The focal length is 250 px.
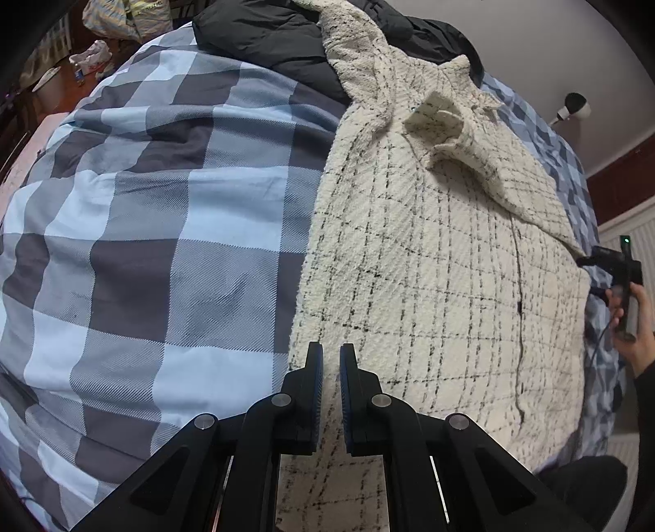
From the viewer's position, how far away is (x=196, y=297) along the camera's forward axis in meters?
0.158

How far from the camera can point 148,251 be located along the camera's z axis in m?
0.152

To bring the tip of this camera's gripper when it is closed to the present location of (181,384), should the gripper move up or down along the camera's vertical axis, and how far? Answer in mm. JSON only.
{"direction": "down", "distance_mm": 32}

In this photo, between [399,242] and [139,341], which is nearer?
[139,341]

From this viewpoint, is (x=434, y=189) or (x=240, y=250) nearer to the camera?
(x=240, y=250)

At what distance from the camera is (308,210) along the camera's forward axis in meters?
0.195

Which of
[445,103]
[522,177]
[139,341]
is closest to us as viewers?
[139,341]

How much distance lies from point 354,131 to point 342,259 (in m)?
0.124

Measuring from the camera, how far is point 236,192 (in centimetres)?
17.9

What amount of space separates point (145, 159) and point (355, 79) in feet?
0.793

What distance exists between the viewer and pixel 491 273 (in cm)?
22.7

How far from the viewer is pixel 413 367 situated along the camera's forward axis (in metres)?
0.176

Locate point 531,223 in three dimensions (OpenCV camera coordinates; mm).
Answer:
(285, -86, 271)

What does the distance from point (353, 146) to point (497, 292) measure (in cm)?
20.2

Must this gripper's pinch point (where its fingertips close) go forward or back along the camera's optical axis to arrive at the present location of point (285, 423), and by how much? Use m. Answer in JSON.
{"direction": "back", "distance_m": 0.060}

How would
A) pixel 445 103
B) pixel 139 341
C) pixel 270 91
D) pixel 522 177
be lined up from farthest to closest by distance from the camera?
pixel 522 177 > pixel 270 91 > pixel 445 103 > pixel 139 341

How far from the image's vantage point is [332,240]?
168 millimetres

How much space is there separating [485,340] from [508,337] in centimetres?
4.3

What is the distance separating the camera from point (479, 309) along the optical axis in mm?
212

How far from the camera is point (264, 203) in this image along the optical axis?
18.6cm

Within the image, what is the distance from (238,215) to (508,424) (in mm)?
341

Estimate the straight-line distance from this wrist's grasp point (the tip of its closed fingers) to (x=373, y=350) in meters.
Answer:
0.046

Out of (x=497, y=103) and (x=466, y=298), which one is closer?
(x=466, y=298)

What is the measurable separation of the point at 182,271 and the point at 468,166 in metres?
0.310

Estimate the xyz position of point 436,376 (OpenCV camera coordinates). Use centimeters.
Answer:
(8.3, 7.4, 18.1)

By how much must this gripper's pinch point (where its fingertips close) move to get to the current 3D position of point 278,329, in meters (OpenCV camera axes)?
(-0.037, -0.003, 0.039)

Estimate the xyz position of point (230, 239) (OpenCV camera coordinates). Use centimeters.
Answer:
(-7.6, -3.3, 17.6)
